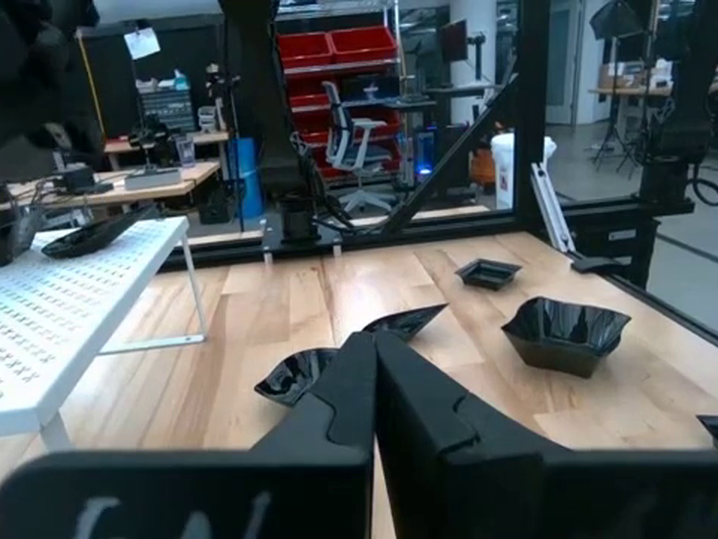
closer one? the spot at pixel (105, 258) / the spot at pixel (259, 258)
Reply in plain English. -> The nearer one is the spot at pixel (105, 258).
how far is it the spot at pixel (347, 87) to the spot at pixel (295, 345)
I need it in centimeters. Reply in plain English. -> Roughly 362.6 cm.
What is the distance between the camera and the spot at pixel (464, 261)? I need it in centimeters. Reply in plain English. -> Looks like 68.1 cm.
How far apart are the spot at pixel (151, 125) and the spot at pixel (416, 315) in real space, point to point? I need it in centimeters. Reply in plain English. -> I get 226.3 cm.
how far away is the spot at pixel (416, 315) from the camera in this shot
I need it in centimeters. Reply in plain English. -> 48.1 cm.
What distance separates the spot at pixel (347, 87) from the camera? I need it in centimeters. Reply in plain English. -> Close to 379.6 cm.
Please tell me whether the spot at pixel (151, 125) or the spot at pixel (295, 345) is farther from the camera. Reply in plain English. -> My answer is the spot at pixel (151, 125).
